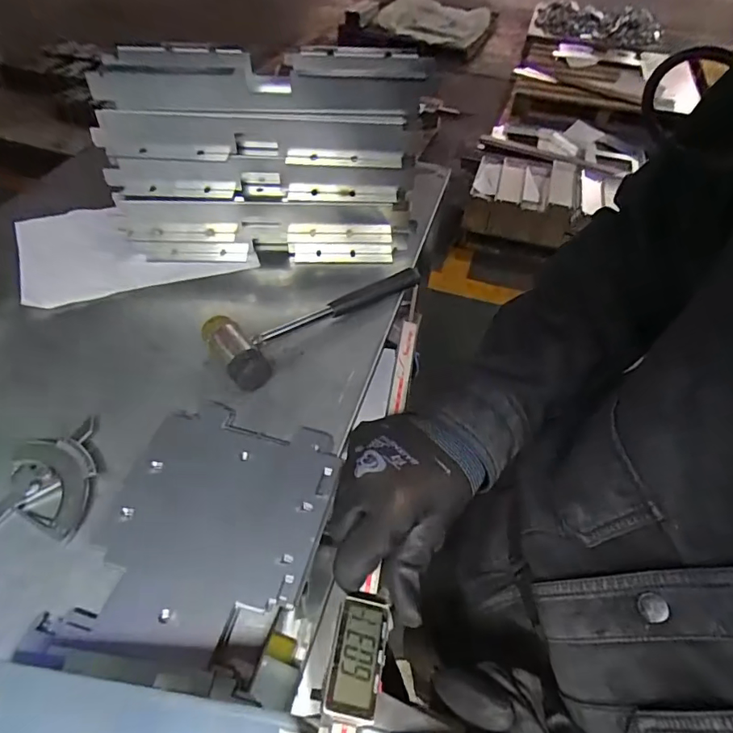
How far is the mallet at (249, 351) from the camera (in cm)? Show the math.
Edge pixels: (201, 336), (419, 282)
Actual size ≈ 28.4 cm
Size in the image = √((419 - 201)² + (336 - 282)²) = 225 px
Focal length ≈ 500 px
Distance = focal length × actual size / size in the image = 500 × 28.4 / 225 = 63.1 cm
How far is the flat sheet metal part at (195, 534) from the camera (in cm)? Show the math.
Edge pixels: (218, 404), (53, 665)
Actual size ≈ 28.2 cm
Size in the image = √((218 - 53)² + (665 - 404)²) = 309 px
Distance = focal length × actual size / size in the image = 500 × 28.2 / 309 = 45.6 cm
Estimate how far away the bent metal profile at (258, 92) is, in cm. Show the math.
Edge pixels: (86, 77), (431, 77)
Actual size ≈ 40.0 cm
Size in the image = 431 - 86 = 345 px
Distance = focal length × actual size / size in the image = 500 × 40.0 / 345 = 58.0 cm
